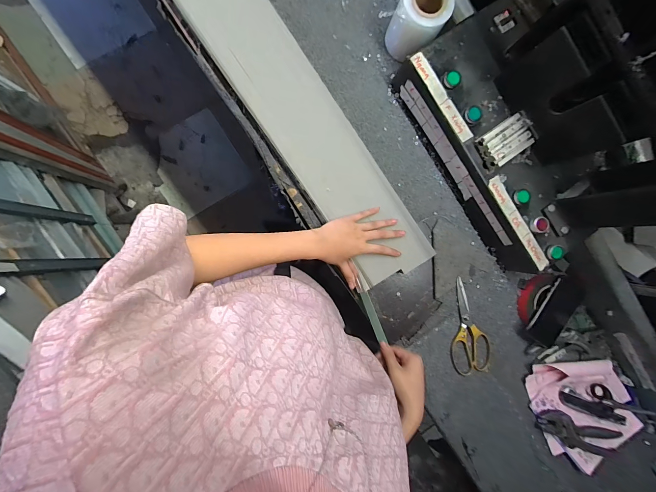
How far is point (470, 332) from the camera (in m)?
0.60
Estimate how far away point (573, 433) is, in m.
0.61
